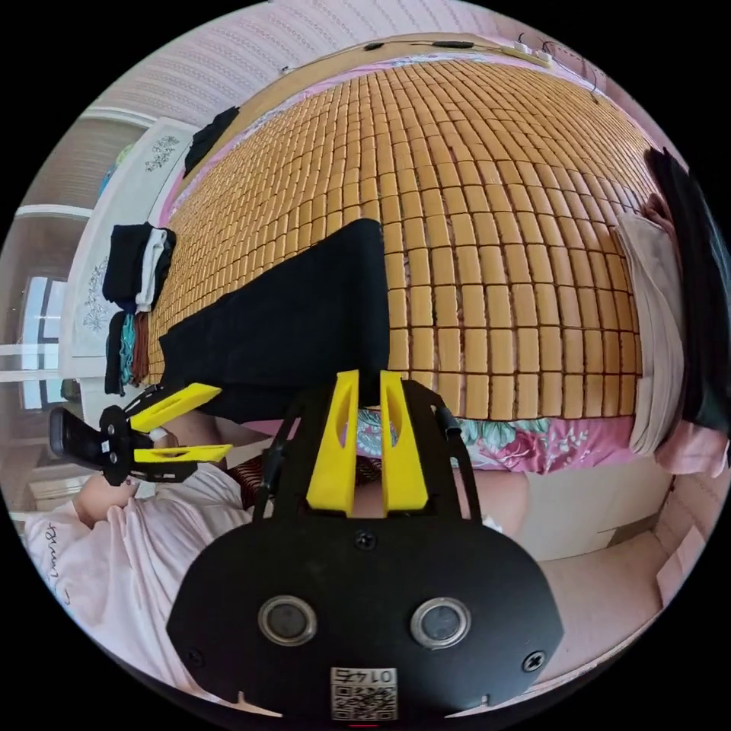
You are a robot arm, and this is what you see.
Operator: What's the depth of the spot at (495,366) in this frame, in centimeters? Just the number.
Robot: 18.5
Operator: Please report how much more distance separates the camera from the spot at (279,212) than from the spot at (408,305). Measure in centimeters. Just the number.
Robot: 8.6
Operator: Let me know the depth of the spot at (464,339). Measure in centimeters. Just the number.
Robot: 19.6
